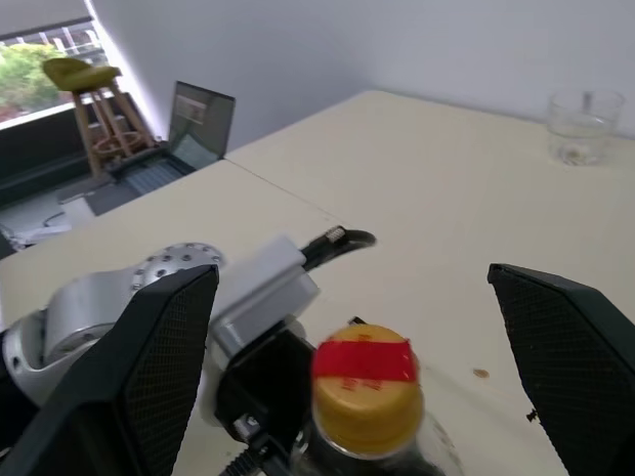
How much distance lies between pixel (220,354) and the yellow-red cap located at (366,387), point to point? Report lengths in centimetres. Roughly is fine. Write numbers in words.
Eight centimetres

How much distance lies between pixel (241,302) and pixel (285,326), point to point? Report lengths in centimetres. Roughly is fine. Write numbers in words.
Three centimetres

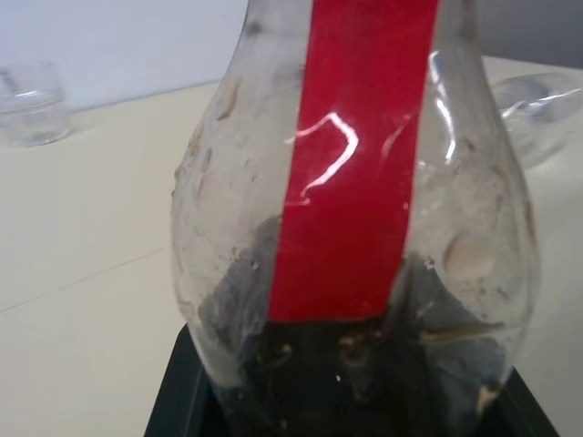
How much distance lies between pixel (190,394) and pixel (75,127), point to point? Report lengths in centimetres. Roughly is fine. Write numbers in words.
Forty-seven centimetres

How much distance lies between pixel (548,155) and pixel (14,348), point to point? Report lengths in centimetres. Roughly is fine. Write numbers in words.
Thirty-seven centimetres

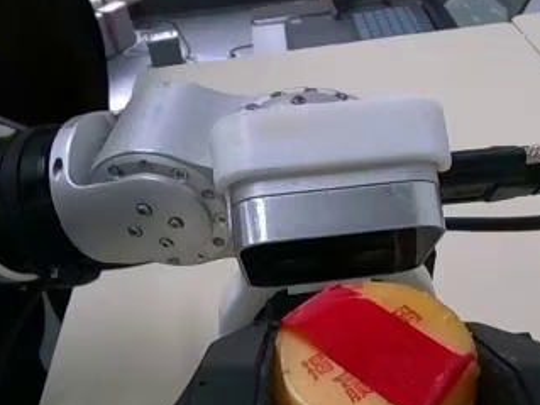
How much distance lies between the yellow cap located at (374,399) and pixel (49,188), point to point? Report lengths in centimetres. Roughly is fine. Write numbers in words.
Eighteen centimetres

How much distance lies between pixel (71,366) and pixel (363,307), point to point? Report lengths in centimetres. Roughly is fine. Write numbers in words.
Thirty-one centimetres

